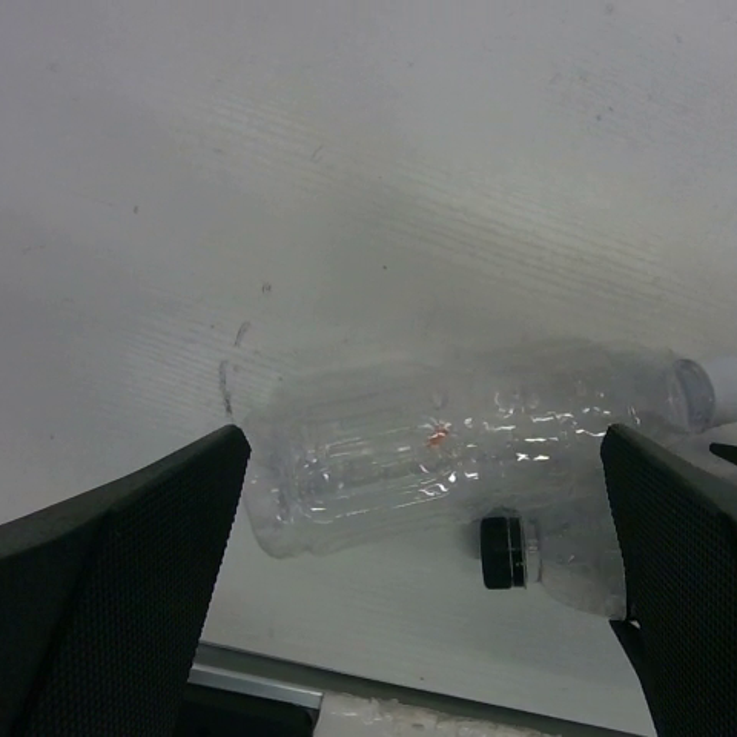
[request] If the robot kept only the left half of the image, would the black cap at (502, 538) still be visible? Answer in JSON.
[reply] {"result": "no"}
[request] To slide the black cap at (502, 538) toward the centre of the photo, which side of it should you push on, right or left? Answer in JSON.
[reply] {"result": "right"}
